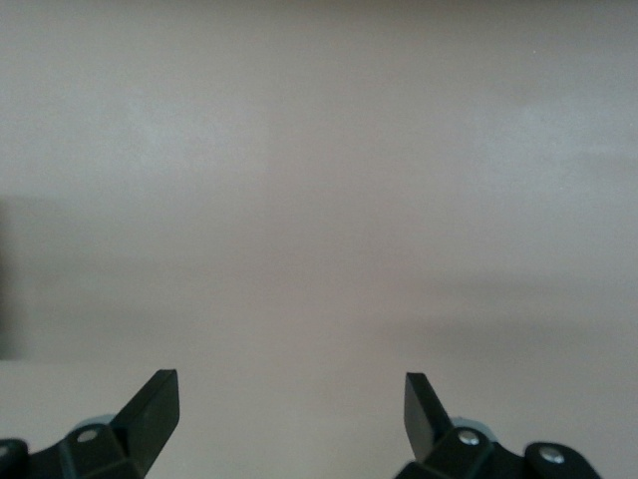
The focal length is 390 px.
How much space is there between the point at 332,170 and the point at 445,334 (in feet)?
0.968

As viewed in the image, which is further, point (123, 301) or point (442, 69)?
point (123, 301)

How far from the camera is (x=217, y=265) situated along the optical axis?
569 mm

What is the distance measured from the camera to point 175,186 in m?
0.557

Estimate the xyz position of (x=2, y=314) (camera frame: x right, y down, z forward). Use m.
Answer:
(-0.487, 0.113, 0.584)

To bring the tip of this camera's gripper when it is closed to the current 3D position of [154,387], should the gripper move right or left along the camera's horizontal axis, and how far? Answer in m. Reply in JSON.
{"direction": "left", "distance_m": 0.047}

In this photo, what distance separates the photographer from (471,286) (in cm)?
56.5

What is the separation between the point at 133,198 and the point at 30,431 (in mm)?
410

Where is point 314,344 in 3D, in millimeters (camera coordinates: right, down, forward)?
(-11, 156, 580)

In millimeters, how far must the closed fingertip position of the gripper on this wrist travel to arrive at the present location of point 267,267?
411

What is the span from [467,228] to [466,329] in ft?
0.498

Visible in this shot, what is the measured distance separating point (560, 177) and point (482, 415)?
37.3cm

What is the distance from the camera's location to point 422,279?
56.6 centimetres

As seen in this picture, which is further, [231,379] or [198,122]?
[231,379]

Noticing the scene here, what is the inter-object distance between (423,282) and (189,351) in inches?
14.40

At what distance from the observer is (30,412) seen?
60.1 centimetres

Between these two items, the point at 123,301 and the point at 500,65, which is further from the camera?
the point at 123,301

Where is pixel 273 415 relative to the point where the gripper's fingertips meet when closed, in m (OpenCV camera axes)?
(-0.063, 0.210, 0.430)

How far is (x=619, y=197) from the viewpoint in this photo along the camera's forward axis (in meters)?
0.546

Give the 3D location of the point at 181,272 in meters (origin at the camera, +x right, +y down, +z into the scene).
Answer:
(-0.207, 0.047, 0.571)

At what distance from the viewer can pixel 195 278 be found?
1.876ft

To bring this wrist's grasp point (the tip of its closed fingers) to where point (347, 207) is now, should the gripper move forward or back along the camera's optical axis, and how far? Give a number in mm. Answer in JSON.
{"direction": "forward", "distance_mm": 392}

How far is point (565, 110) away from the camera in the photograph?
534mm

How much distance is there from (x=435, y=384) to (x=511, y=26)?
0.523m

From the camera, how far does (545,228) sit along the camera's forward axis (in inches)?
21.79
